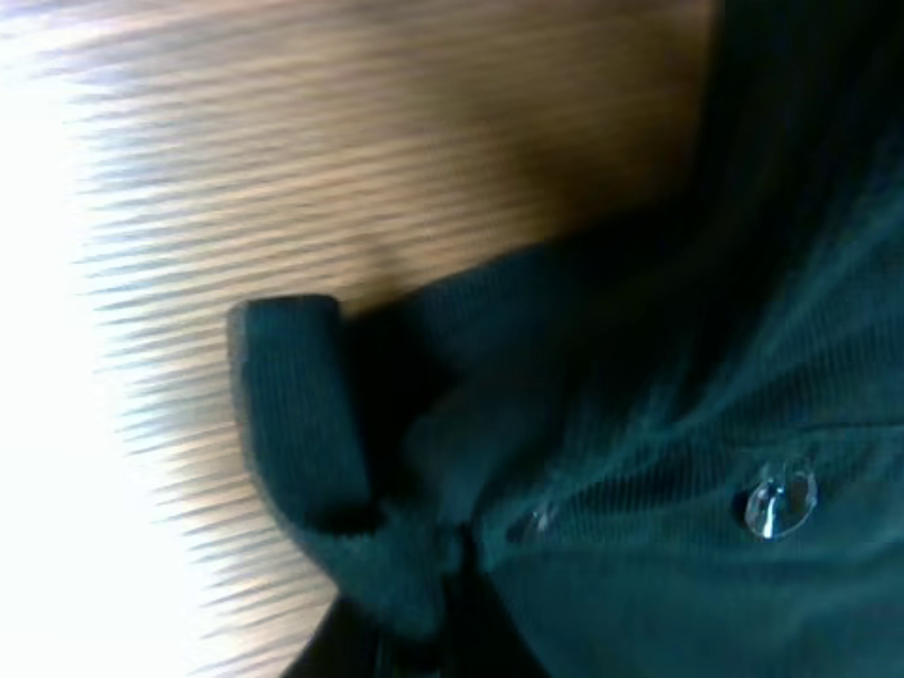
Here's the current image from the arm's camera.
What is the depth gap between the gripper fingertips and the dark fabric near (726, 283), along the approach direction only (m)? 0.027 m forward.
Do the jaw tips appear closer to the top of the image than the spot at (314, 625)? Yes.
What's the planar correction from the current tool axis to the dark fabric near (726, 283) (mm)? Shift 52 mm to the right and 35 mm up.
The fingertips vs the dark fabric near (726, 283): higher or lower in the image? In the image, the fingertips appear lower than the dark fabric near (726, 283).
